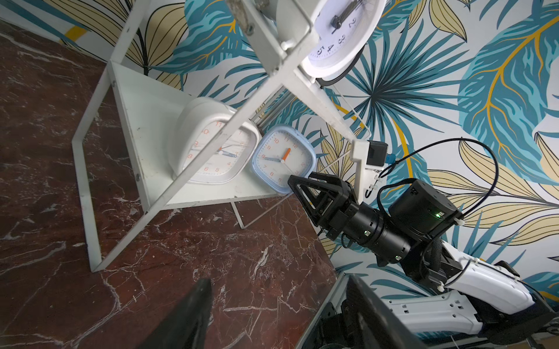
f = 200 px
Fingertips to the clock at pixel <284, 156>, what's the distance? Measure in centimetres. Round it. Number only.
25
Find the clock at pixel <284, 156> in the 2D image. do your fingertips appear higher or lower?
lower
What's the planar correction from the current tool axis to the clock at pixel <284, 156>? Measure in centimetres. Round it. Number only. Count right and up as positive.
(1, -4)
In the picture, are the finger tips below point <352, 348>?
no
